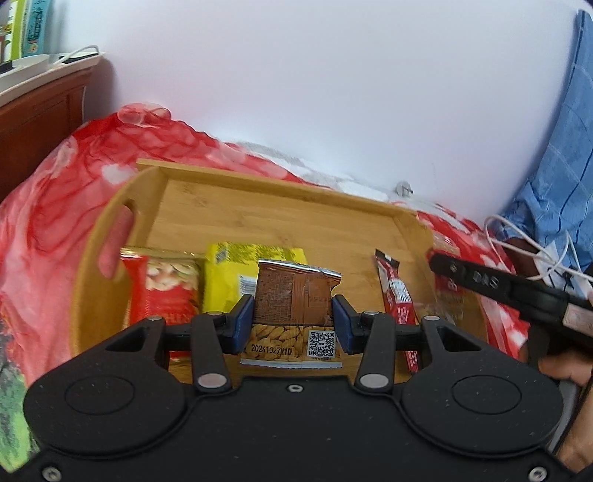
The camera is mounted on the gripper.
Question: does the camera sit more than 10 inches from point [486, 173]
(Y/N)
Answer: Y

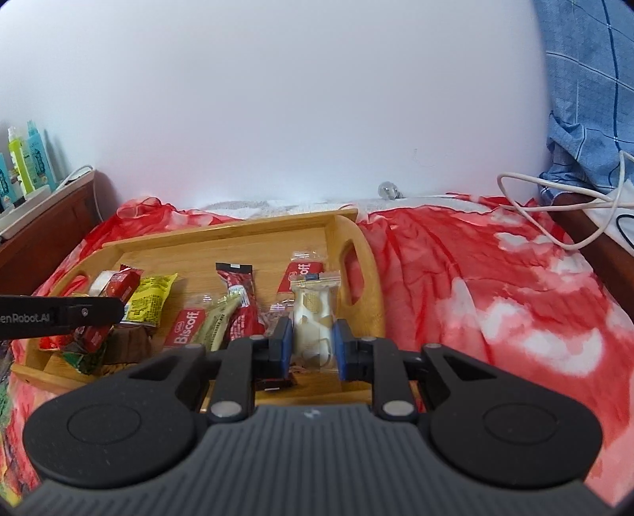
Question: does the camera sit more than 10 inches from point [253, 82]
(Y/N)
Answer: Y

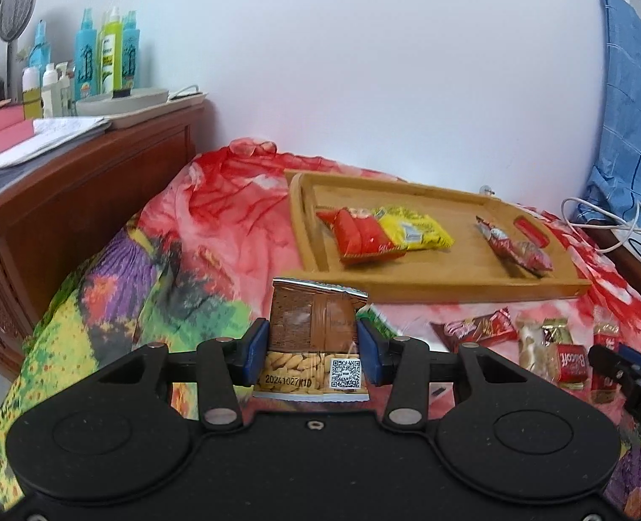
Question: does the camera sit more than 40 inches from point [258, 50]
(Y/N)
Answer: N

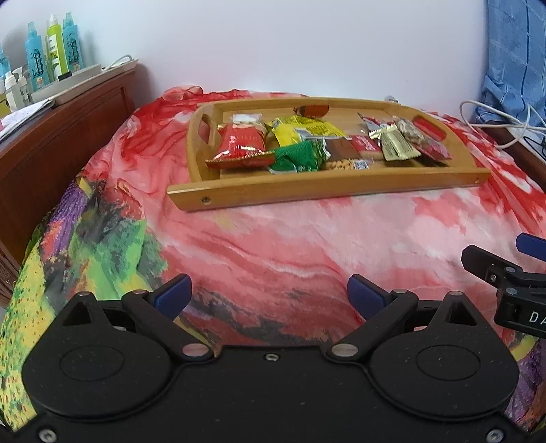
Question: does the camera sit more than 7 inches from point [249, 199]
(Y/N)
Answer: Y

